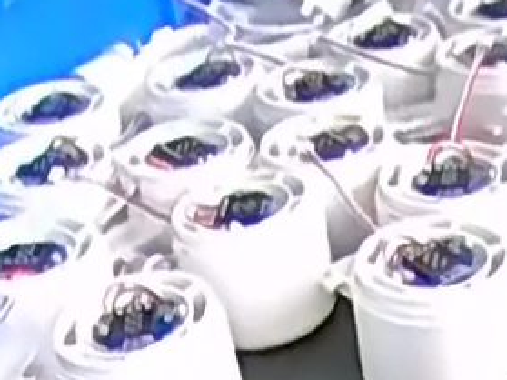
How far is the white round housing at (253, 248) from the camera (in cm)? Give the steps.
Edge pixels: (253, 170), (253, 351)
Physical span ≈ 7.2 cm
Span in pixels = 351 - 170 = 181 px
Focal length ≈ 1250 px
Distance = focal length * physical span / span in pixels = 1250 * 7.2 / 181 = 49.7 cm
